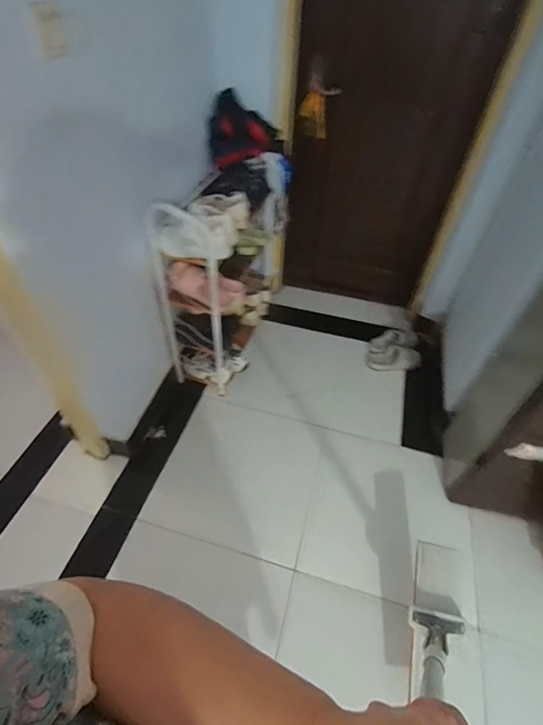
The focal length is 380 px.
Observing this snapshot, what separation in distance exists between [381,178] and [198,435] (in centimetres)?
161.0

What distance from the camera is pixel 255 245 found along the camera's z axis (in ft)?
5.582

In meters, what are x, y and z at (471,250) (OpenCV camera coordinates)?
(0.927, -0.521, 1.765)

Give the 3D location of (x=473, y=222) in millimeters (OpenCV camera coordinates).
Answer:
(913, -633, 1720)

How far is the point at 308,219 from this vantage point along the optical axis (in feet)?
7.059

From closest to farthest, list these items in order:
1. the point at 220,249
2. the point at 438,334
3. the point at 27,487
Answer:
the point at 220,249, the point at 27,487, the point at 438,334

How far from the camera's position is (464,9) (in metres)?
1.500

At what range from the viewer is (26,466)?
1.516 metres

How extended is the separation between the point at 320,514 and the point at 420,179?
5.584 ft

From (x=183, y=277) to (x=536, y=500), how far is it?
1.515 metres

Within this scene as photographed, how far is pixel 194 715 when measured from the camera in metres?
0.252

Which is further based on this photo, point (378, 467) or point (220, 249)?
point (378, 467)

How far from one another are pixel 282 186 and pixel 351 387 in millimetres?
944

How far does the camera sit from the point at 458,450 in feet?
4.879

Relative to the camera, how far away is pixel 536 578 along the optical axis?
4.583 feet

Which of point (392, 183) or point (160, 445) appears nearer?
point (160, 445)

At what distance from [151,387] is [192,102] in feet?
3.456

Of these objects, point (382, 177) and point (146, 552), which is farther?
point (382, 177)

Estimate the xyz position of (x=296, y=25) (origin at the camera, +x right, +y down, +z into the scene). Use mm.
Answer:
(96, -1289, 1453)

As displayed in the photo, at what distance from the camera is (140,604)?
292mm

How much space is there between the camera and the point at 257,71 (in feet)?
4.876

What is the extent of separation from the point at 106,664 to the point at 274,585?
3.760 ft

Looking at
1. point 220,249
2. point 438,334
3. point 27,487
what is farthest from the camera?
point 438,334
